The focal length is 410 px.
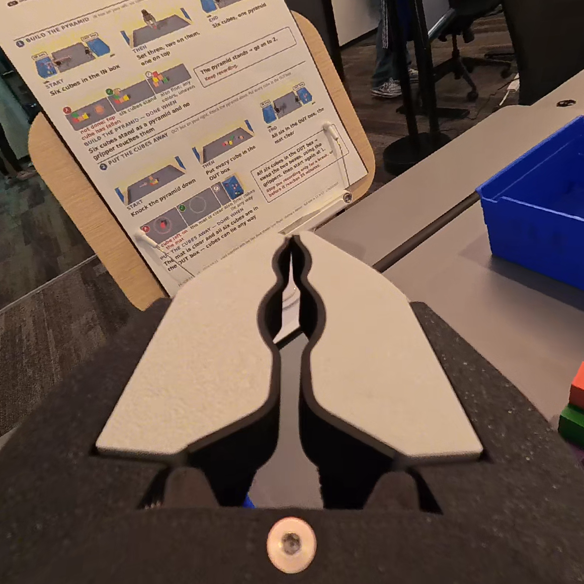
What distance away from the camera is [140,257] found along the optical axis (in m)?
0.409

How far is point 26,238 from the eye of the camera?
3.455 meters

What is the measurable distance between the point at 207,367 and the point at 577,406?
0.344m

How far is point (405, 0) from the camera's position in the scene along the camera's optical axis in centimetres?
228.4

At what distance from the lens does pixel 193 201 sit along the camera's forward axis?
421mm

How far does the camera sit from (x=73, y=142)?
370mm

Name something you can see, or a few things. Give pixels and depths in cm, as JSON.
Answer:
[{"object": "desk", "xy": [467, 306], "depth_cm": 48.2}, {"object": "instruction board", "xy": [137, 60], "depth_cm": 38.6}]

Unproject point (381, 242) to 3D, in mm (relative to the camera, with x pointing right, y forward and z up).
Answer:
(138, 623, 82)

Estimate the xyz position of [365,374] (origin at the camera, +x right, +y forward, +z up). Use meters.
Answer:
(0.014, 0.079, -0.015)

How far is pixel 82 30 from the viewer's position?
0.370m

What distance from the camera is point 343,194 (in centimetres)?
47.4

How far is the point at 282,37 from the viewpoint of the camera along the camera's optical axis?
43.7 centimetres

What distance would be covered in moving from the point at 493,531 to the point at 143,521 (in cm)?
4.6
